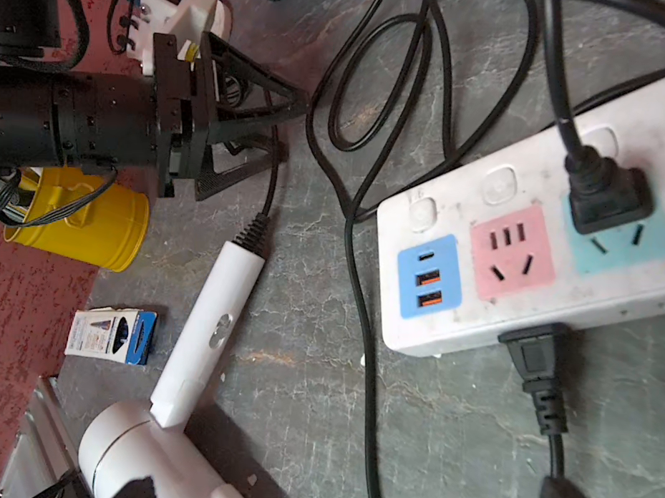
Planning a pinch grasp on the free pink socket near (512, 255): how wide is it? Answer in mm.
I'd put it at 33 millimetres.
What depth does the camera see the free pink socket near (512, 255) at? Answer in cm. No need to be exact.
It's 21 centimetres away.
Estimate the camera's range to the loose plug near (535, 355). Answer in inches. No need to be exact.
Around 8 inches.
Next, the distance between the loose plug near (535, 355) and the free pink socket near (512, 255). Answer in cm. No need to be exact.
approx 4 centimetres
